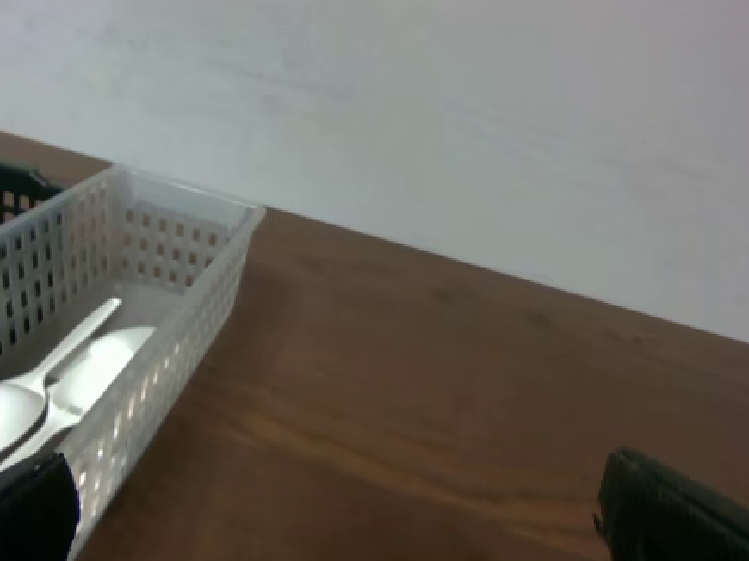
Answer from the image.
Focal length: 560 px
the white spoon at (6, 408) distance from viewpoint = 290 mm
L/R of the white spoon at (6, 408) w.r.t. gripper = Left
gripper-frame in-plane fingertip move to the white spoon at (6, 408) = Left: 169 mm / down: 105 mm
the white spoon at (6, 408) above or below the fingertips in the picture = Above
